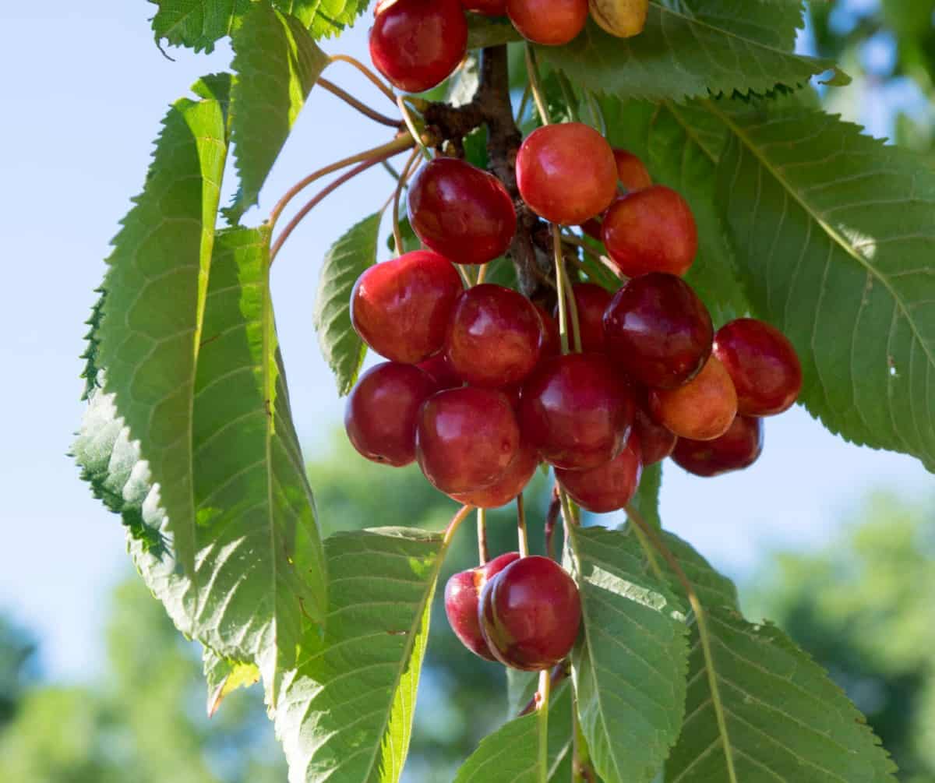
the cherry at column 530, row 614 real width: 21 millimeters.
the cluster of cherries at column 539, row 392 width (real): 90 millimeters.
